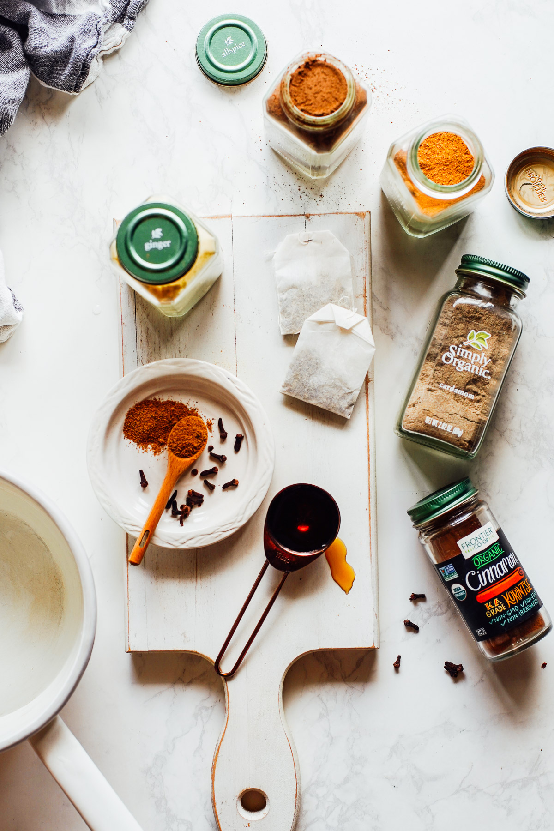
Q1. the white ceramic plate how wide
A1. 11.1 centimeters.

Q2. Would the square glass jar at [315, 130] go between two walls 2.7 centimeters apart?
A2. Nope.

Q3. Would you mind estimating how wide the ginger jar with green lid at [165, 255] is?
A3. 5.2 centimeters.

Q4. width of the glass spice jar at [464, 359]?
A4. 4.9 centimeters.

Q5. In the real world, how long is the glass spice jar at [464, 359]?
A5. 11.0 centimeters.

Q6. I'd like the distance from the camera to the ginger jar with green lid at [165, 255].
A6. 38.8 centimeters.

